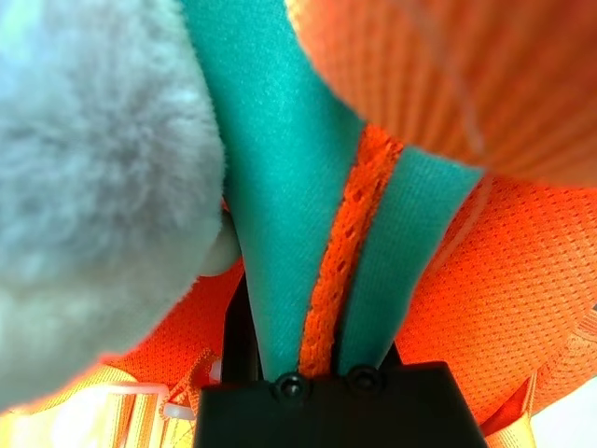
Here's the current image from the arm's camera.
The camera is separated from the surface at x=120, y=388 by 141 mm.
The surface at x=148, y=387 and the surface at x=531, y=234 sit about 148 mm from each other.
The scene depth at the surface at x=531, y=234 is 118 mm.
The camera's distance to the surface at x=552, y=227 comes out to 117 mm.
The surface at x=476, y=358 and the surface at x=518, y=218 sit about 51 mm from each other.
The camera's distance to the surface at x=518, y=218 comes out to 118 mm.
